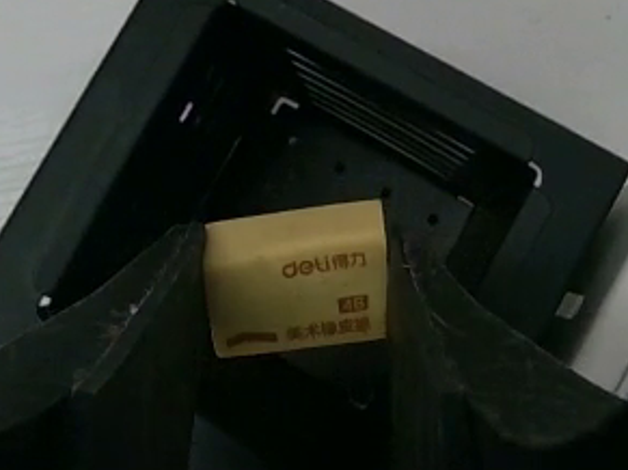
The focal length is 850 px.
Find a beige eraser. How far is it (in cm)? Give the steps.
Pixel: (294, 279)
Edges: (289, 213), (306, 345)
Apparent size = sqrt((306 - 289)**2 + (345 - 213)**2) = 133 px
True size ~ 2.3 cm
Distance from the camera = focal length * true size / apparent size = 850 * 2.3 / 133 = 14.7 cm
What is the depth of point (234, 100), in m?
0.223
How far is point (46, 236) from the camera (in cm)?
16.9
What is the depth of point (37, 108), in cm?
30.3
